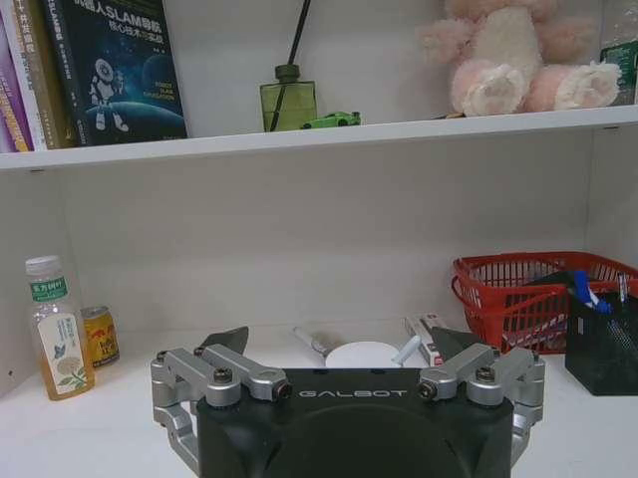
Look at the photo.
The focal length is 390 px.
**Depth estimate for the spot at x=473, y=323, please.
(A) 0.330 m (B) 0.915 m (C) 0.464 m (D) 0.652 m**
D

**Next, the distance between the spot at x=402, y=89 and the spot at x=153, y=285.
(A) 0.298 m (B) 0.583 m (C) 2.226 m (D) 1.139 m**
B

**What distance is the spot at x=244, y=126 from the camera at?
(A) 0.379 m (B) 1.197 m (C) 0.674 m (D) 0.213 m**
C

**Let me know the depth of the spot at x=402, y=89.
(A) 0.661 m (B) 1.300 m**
A

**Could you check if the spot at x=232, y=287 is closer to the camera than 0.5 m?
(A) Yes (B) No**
B

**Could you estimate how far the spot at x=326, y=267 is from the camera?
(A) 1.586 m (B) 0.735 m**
B

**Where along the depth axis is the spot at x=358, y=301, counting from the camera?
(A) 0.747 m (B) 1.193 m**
A

